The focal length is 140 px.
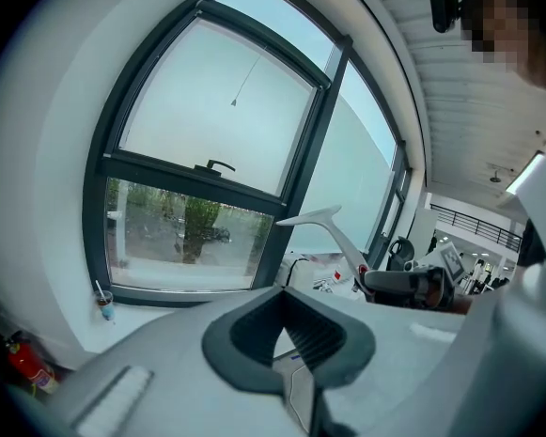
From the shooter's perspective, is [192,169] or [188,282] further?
[188,282]

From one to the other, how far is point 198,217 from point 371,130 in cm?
167.3

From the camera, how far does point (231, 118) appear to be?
554 millimetres

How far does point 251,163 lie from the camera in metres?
0.67

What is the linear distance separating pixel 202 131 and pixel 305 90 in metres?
0.64

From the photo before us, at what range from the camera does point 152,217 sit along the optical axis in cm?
54.8

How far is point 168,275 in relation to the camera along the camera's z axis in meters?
0.66

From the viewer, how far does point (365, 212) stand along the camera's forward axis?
1.43 m

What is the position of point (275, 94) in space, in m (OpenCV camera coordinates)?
(0.006, -0.644, 0.593)

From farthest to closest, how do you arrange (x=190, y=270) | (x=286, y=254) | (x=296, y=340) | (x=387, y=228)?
(x=387, y=228), (x=286, y=254), (x=190, y=270), (x=296, y=340)

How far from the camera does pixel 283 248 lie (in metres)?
0.83

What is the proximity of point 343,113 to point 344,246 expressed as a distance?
1138 millimetres

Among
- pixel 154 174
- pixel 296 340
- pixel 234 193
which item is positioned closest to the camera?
pixel 296 340

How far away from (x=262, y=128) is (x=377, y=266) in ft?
10.26

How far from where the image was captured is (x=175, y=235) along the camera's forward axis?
625 mm

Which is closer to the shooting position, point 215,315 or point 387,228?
point 215,315

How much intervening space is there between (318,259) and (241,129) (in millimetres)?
1200

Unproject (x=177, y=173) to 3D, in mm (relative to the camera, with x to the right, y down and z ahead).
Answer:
(-368, -170, 476)

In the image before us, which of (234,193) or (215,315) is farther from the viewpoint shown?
(234,193)

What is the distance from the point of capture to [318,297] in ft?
0.28

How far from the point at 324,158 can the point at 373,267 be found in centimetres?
264.6

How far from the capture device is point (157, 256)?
0.61m

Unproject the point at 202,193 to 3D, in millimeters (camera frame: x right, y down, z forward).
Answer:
(-293, -104, 554)
